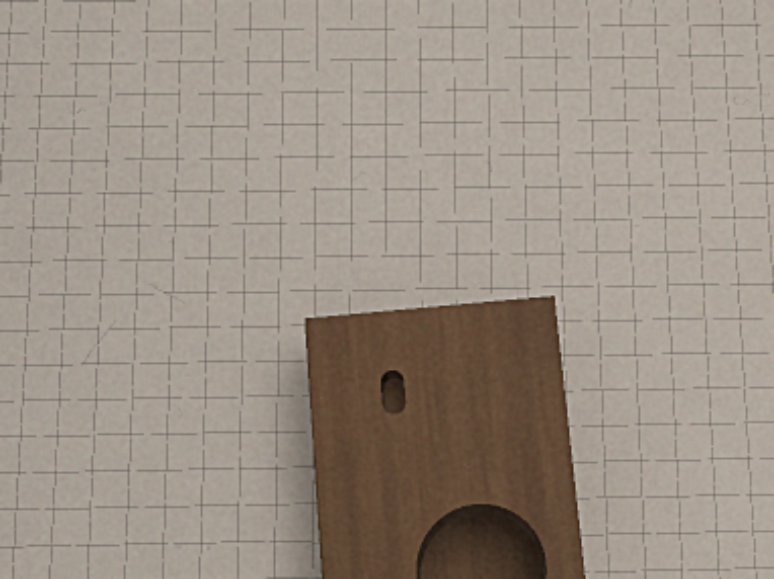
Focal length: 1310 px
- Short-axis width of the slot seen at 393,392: 0.5 cm
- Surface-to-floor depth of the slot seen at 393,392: 0.8 cm
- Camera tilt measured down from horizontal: 74 deg
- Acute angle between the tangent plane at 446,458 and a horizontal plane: 0 deg
